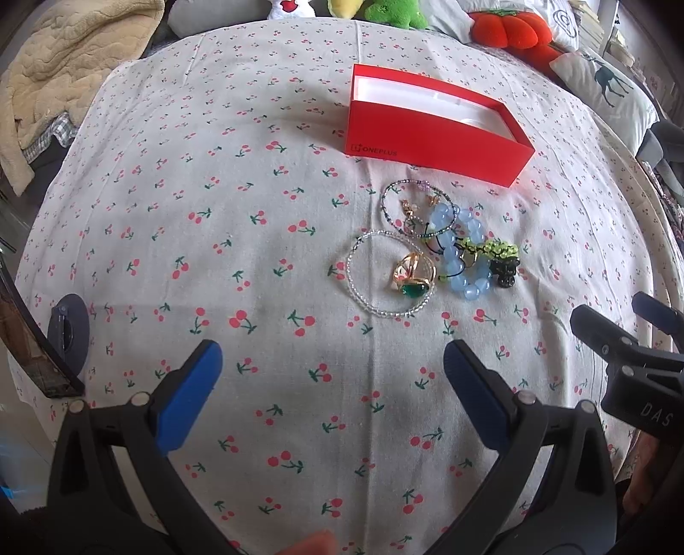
| d(point x=493, y=127, point x=189, y=263) (cm) | 31 |
| distance from camera to point x=204, y=182 (cm) | 19 |
| depth at point x=376, y=104 (cm) | 17 |
| point x=329, y=222 range from camera (cm) | 18 |
| distance camera to point x=189, y=263 (cm) | 16 |
| distance camera to point x=360, y=460 (cm) | 11 |
| point x=493, y=127 distance from lens (cm) | 21 |
| point x=329, y=222 to point x=231, y=179 straight line (cm) | 9 |
